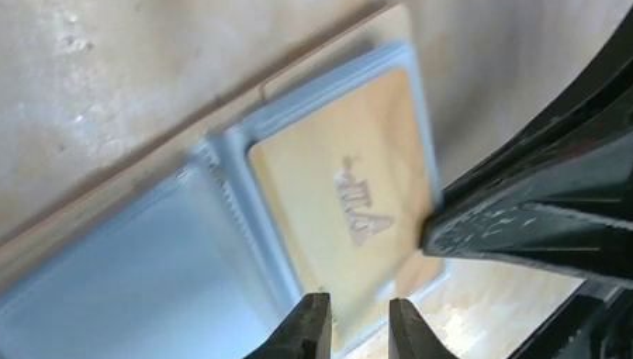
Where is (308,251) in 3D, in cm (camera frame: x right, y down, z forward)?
(-0.2, 2.2, 18.3)

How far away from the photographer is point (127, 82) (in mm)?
145

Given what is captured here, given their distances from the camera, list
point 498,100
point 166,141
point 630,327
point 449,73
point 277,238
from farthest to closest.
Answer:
point 630,327 → point 498,100 → point 449,73 → point 277,238 → point 166,141

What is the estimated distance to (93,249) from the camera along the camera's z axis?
0.473 feet

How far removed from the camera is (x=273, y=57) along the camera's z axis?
172 millimetres

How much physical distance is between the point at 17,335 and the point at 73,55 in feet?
0.206

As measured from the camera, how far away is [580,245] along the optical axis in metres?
0.209

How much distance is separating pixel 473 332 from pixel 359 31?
159 millimetres

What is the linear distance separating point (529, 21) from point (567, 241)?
104 mm

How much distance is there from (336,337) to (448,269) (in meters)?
0.066

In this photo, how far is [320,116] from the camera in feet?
0.578

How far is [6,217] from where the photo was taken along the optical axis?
0.132 m

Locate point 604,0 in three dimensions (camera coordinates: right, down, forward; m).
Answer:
(0.145, -0.090, 0.305)

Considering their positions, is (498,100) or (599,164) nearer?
(599,164)

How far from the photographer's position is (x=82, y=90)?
138mm

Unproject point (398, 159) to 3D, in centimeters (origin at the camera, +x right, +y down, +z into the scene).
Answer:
(2.7, -0.6, 19.6)

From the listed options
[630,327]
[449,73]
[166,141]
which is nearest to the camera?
[166,141]

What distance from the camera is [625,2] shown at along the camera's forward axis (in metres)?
0.322

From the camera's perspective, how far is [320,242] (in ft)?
0.605

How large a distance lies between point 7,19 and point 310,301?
85 mm

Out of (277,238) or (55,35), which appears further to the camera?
(277,238)

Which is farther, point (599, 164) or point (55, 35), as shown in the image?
point (599, 164)

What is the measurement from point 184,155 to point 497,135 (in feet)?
0.497
